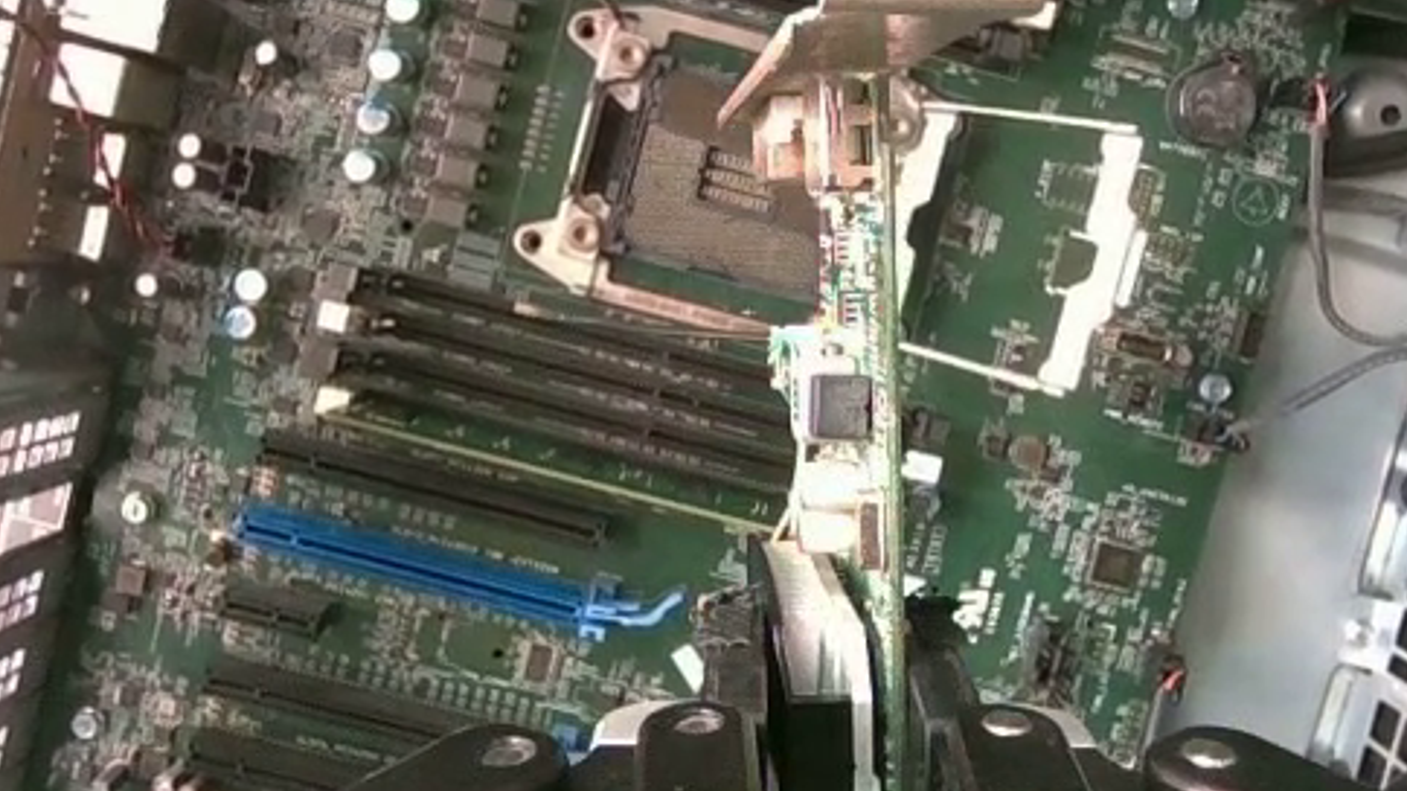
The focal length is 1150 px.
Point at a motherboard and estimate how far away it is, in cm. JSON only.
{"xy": [492, 344], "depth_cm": 29.0}
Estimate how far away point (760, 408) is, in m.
0.293
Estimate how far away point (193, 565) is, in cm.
29.6
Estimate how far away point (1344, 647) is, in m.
0.320
